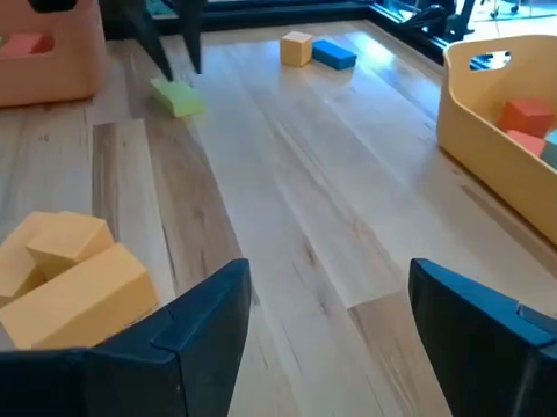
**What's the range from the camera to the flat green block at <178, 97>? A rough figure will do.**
Estimated at 37 cm.

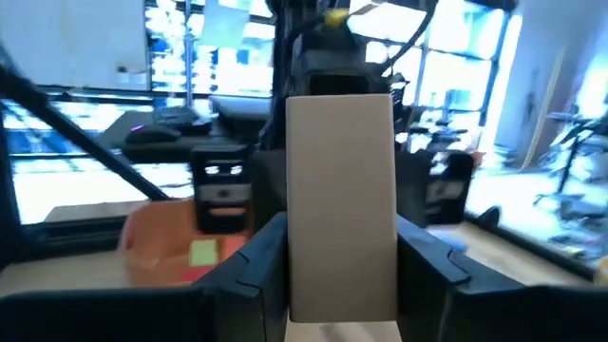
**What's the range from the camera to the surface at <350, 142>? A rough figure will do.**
Estimated at 9 cm.

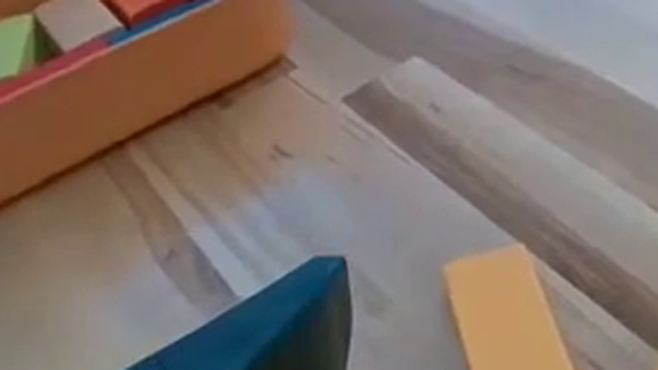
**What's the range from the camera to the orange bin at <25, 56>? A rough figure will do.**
Estimated at 41 cm.

